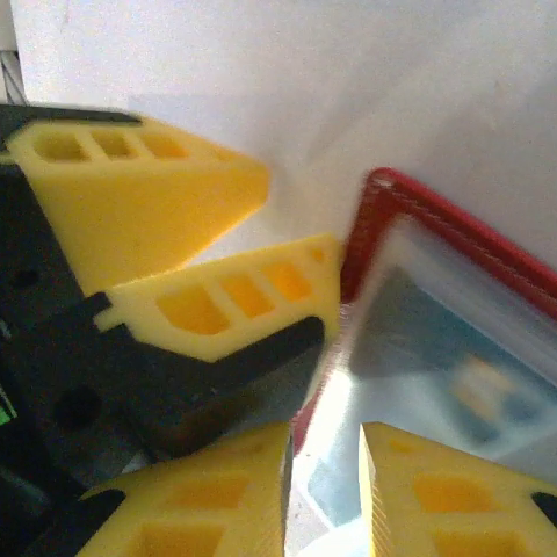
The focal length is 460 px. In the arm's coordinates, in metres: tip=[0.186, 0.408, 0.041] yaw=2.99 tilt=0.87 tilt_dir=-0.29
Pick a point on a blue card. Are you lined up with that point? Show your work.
Blue card: at (461, 371)
Where the gripper would land, going straight down: (408, 393)
Gap right in the picture ≈ 0.013 m
Gap up in the picture ≈ 0.012 m
Picture right, in the arm's axes = (cos(yaw), sin(yaw)) = (cos(2.99), sin(2.99)) = (-0.989, 0.151)
Picture up, in the arm's axes = (-sin(yaw), cos(yaw)) = (-0.151, -0.989)
Move = gap right · picture right + gap up · picture up = 0.013 · (-0.989, 0.151) + 0.012 · (-0.151, -0.989) = (-0.015, -0.010) m
Target = tip + move = (0.186, 0.408) + (-0.015, -0.010) = (0.171, 0.398) m
Distance to move = √((-0.015)² + (-0.010)²) = 0.018 m
Lined up (within 0.02 m)? 0.018 < 0.02, so yes
